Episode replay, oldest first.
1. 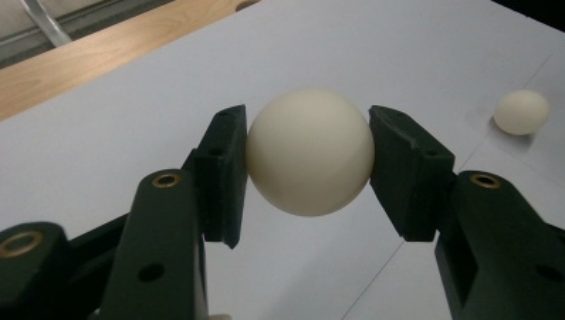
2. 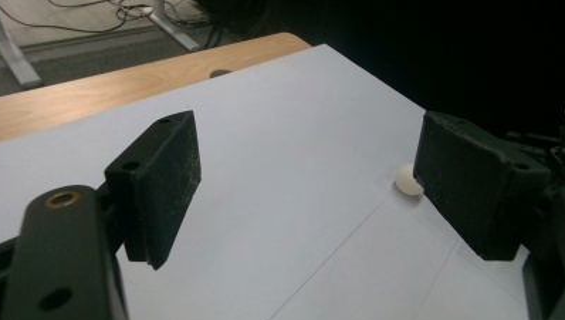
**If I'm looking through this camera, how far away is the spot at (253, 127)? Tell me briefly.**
Estimated at 41.3 centimetres.

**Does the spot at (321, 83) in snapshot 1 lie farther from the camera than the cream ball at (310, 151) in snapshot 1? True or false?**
True.

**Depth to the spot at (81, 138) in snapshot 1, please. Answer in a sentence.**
The spot at (81, 138) in snapshot 1 sits about 25.6 centimetres away.

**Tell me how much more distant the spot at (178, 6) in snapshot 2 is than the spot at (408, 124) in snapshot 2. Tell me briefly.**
Just about 163.6 centimetres.

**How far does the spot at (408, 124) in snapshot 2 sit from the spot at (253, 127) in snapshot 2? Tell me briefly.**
~27.1 centimetres

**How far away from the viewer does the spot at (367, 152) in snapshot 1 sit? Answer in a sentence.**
The camera is 10.3 centimetres from the spot at (367, 152) in snapshot 1.

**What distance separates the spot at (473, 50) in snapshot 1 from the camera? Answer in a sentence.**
It's 35.8 centimetres away.

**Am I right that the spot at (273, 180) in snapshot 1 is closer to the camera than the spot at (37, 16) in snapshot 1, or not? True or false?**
True.

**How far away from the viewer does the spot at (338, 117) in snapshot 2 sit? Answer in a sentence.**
The spot at (338, 117) in snapshot 2 sits about 47.8 centimetres away.

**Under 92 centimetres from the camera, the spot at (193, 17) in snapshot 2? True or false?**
False.

